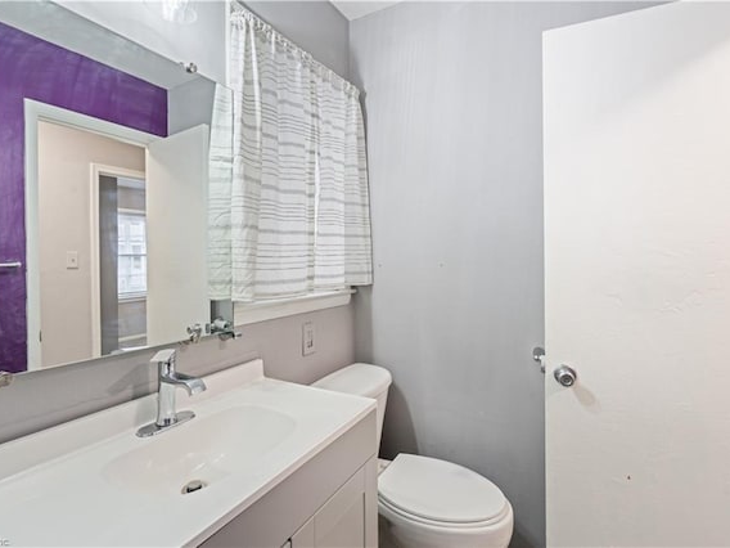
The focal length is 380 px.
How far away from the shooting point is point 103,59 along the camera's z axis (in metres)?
0.90

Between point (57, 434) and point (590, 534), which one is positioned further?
point (590, 534)

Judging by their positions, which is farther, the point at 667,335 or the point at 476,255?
the point at 476,255

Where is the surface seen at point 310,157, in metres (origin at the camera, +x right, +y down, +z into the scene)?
(-0.21, -0.46, 1.49)

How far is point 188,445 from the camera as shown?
934mm

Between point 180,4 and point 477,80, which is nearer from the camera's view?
point 180,4

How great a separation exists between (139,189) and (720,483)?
1.74m

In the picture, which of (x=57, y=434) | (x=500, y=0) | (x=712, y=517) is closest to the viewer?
(x=57, y=434)

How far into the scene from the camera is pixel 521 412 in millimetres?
1463

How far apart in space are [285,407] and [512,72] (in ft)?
4.72

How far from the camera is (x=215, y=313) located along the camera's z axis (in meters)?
1.15

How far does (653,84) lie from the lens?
41.2 inches

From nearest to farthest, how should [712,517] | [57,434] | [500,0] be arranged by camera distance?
[57,434]
[712,517]
[500,0]

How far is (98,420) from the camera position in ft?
2.83

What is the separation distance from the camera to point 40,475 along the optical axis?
0.73 metres

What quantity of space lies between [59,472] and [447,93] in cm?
168

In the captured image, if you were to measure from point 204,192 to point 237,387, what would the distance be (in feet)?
1.97

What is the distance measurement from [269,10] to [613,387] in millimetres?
1687

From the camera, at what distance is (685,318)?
1.03m

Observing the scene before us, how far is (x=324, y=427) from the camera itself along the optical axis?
0.90m

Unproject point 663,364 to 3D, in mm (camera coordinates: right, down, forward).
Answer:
(856, 260, 1059)

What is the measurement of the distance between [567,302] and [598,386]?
0.87ft

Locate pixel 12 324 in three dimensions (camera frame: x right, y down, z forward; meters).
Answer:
(-0.68, 0.10, 0.76)
